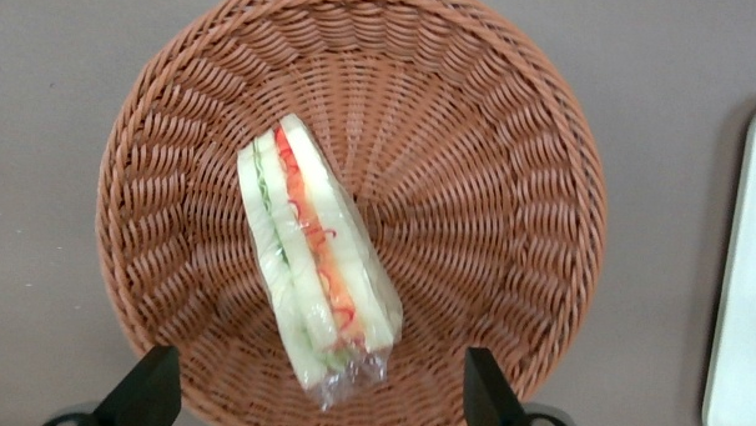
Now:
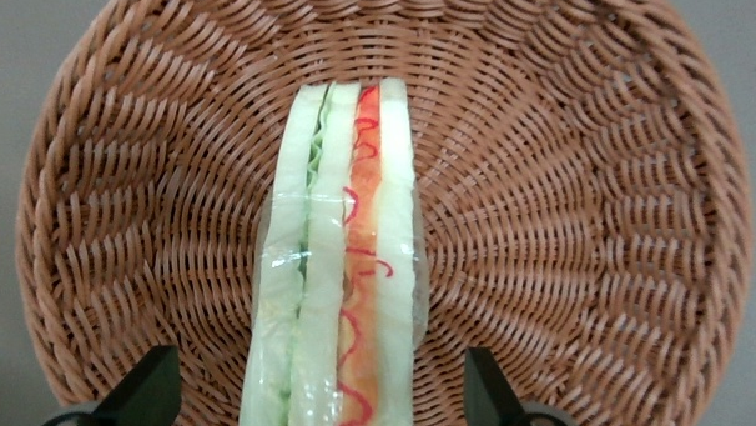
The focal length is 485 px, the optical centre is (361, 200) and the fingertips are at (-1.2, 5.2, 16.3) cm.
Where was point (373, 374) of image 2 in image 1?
[347, 294]
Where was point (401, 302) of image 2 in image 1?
[347, 247]
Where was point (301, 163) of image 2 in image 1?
[257, 200]
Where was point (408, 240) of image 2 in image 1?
[338, 209]
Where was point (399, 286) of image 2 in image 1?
[343, 238]
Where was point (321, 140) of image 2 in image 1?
[263, 179]
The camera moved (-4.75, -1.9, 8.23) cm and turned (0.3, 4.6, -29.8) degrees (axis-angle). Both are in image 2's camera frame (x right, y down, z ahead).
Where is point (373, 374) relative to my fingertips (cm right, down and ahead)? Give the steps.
Same point in image 1: (347, 294)
Lens distortion: small
With the camera's turn undone = (347, 294) rotated by (-0.3, -4.6, 29.8) degrees = (263, 268)
Shift in x = 263 − 373 = -110 px
Pixels from centre = 263 − 361 = -98 px
Depth = (focal length × move right − pixels from centre × move ahead) ÷ shift = (485 × (-4.75) − (-98) × 8.23) ÷ (-110) = (-2303.75 − (-806.54)) ÷ (-110) = -1497.21 ÷ (-110) = 13.6 cm
Right of the camera = (x − centre x) × depth ÷ focal length = (373 − 361) × 13.6 ÷ 485 = 0.3 cm
Down from the camera = (y − centre y) × depth ÷ focal length = (374 − 200) × 13.6 ÷ 485 = 4.9 cm
From the fingertips = (right, down, depth) − fingertips = (0.3, 4.9, 13.6) − (-1.2, 5.2, 16.3) = (1.5, -0.3, -2.7) cm
Between the fingers? maybe
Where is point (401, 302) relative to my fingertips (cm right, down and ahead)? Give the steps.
Same point in image 1: (347, 247)
Lens distortion: small
With the camera's turn undone = (347, 247) rotated by (-0.3, -4.6, 29.8) degrees = (287, 227)
Shift in x = 287 − 401 = -114 px
Pixels from centre = 287 − 361 = -74 px
Depth = (focal length × move right − pixels from centre × move ahead) ÷ shift = (485 × (-4.75) − (-74) × 8.23) ÷ (-114) = (-2303.75 − (-609.02)) ÷ (-114) = -1694.73 ÷ (-114) = 14.9 cm
Right of the camera = (x − centre x) × depth ÷ focal length = (401 − 361) × 14.9 ÷ 485 = 1.2 cm
Down from the camera = (y − centre y) × depth ÷ focal length = (302 − 200) × 14.9 ÷ 485 = 3.1 cm
From the fingertips = (right, down, depth) − fingertips = (1.2, 3.1, 14.9) − (-1.2, 5.2, 16.3) = (2.4, -2.1, -1.4) cm
Between the fingers? no
